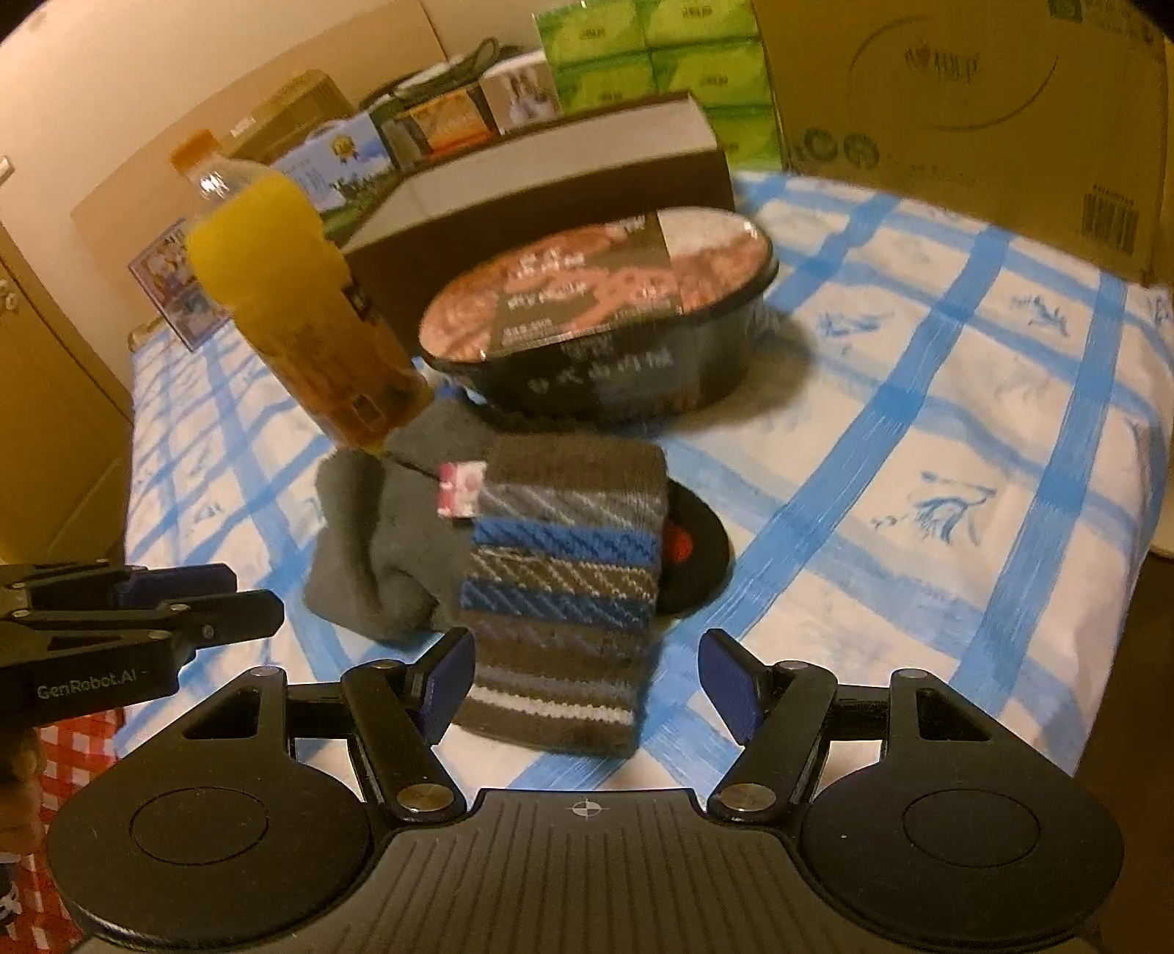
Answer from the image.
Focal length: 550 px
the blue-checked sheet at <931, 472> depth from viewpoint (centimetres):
24
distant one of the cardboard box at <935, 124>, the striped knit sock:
cardboard box
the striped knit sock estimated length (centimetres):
15
